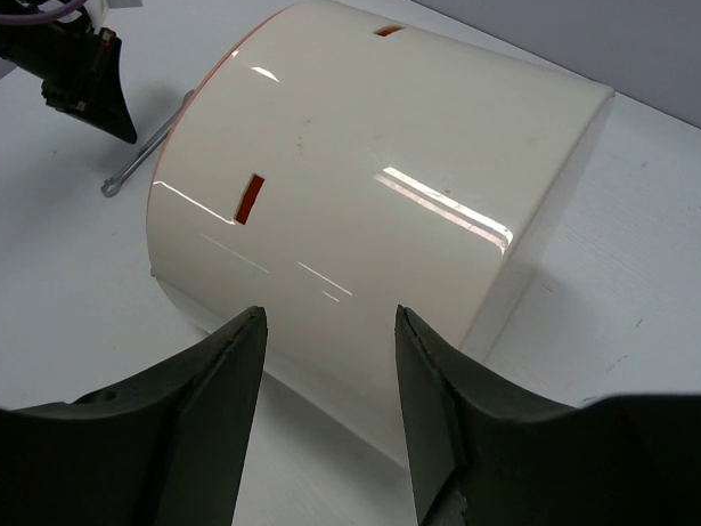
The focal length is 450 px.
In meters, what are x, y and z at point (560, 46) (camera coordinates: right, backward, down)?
(0.229, -0.486, -0.237)

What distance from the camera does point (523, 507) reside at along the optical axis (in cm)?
5.1

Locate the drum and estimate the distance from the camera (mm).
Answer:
[373,181], 180 mm

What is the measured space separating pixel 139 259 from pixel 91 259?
6.5 cm

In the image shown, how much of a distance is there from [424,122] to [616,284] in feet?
0.95

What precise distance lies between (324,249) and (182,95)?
1.759 ft

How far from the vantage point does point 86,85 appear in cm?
46.5

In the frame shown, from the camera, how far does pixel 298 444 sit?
374 millimetres

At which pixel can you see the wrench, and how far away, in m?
(138,161), 0.573 m

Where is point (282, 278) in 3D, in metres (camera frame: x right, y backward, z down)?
(-0.029, -0.193, 0.007)

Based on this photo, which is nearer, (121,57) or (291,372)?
(291,372)

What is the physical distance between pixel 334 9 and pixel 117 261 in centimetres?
39.4

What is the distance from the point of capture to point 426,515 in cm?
9.3

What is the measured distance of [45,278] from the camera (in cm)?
51.3

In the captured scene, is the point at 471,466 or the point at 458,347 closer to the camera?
the point at 471,466

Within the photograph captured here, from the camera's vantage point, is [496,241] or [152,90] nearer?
[496,241]

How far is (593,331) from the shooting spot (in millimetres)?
368

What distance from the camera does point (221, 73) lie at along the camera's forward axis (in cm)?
21.4

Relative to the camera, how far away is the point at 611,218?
1.344ft
